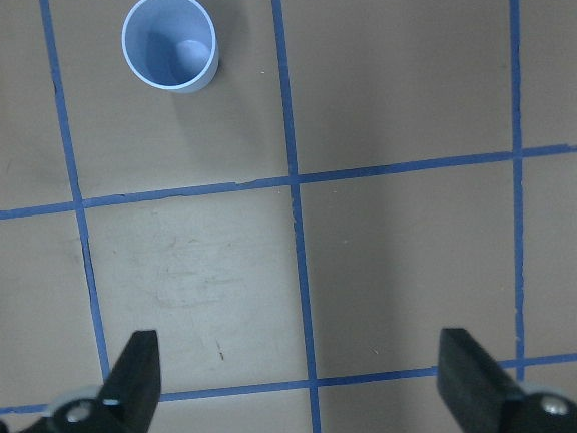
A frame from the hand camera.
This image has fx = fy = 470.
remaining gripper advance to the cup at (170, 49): 36 cm
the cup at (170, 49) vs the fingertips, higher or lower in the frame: Higher
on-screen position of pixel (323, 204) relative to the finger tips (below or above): Above
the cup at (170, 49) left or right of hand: Left
